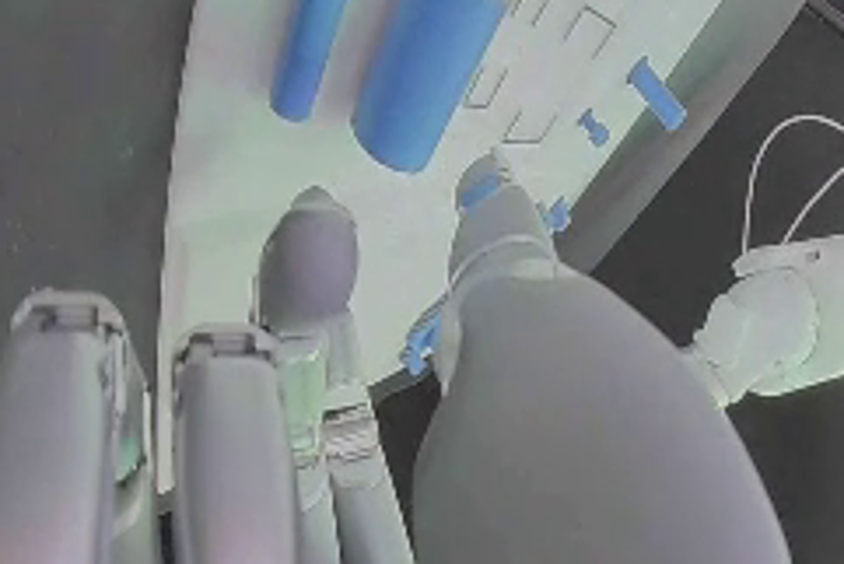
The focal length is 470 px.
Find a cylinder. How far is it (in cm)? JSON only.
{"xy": [450, 8], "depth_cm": 12.9}
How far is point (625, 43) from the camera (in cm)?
26.1
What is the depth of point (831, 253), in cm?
35.7
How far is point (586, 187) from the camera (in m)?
0.44
